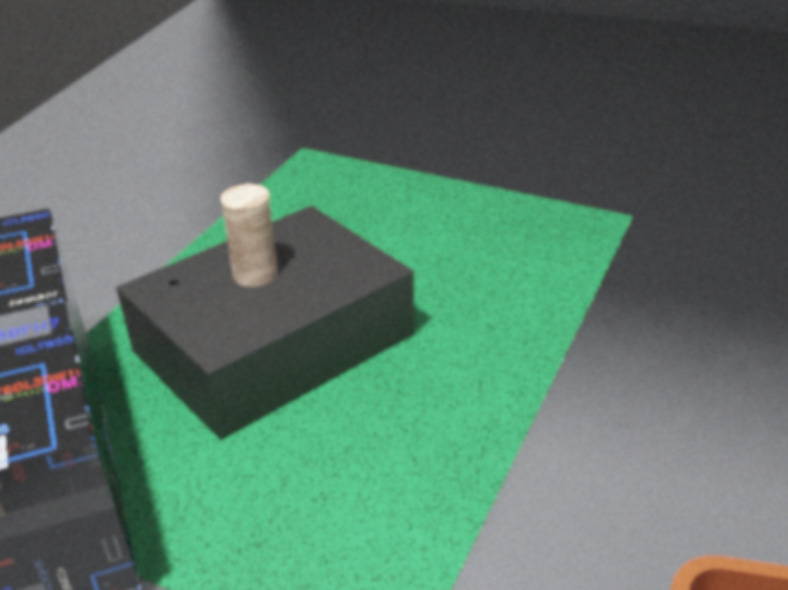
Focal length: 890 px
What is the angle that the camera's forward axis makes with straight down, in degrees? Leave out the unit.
54
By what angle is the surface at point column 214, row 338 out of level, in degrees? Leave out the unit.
0
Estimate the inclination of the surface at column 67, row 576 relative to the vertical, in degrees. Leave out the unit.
0
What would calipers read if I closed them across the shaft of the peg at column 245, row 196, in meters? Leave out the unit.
0.023
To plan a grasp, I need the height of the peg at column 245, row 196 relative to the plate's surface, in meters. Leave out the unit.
0.045
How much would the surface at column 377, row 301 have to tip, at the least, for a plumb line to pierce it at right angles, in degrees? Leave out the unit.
89
